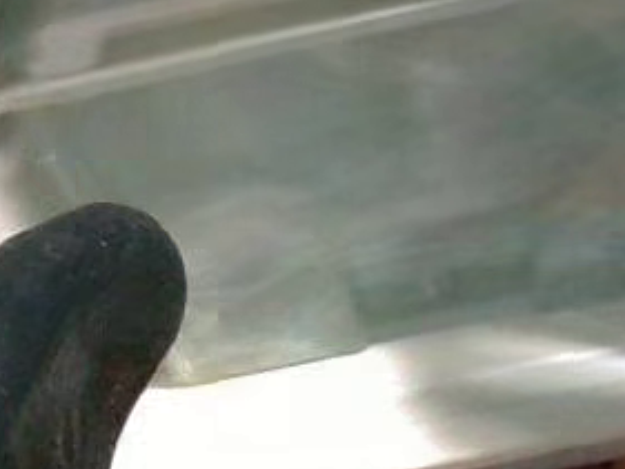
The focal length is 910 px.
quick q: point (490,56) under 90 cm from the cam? yes
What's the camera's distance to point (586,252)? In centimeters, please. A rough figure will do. 52 cm
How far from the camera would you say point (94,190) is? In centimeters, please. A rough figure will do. 46 cm
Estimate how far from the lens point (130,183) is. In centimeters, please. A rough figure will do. 46 cm
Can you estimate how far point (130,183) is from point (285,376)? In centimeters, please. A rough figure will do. 17 cm
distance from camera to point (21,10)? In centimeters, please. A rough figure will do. 44 cm
